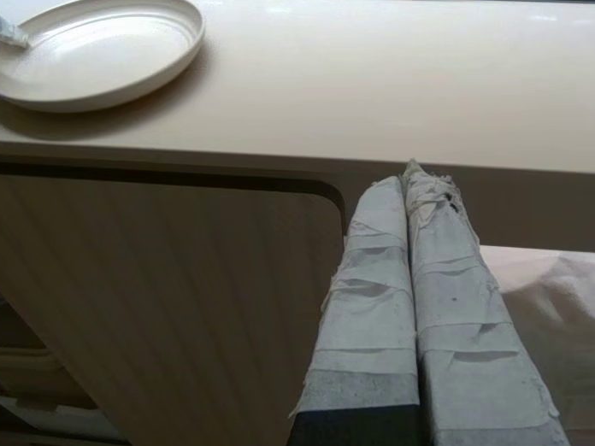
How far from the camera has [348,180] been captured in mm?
430

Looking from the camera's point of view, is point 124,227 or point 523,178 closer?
point 523,178

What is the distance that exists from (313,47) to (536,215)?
262mm

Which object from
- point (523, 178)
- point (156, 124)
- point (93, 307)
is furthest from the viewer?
point (93, 307)

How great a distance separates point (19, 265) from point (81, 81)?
0.221 m

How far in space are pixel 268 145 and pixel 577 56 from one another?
0.973ft

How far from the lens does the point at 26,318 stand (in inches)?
27.67

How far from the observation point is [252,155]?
0.426 m

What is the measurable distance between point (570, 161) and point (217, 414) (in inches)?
25.49

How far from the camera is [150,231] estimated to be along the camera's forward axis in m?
0.524

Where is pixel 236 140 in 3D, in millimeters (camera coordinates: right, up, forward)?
(-46, 65, 438)

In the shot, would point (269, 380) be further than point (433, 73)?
Yes

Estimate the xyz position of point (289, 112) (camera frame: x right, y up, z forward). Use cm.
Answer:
(-0.5, 9.1, 45.7)

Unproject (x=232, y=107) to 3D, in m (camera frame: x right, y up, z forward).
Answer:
(-0.053, 0.097, 0.469)

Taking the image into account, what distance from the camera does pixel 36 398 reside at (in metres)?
1.029

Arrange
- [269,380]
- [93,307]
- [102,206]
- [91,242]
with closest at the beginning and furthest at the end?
[102,206], [91,242], [93,307], [269,380]

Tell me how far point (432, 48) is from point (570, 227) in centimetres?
21.3

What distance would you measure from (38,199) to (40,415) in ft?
2.265

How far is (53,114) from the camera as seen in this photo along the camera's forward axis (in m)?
0.486

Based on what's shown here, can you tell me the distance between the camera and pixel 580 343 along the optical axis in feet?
2.179

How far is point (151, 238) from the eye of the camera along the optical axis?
531 mm

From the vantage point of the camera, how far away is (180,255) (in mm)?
542

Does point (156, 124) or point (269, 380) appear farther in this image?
point (269, 380)
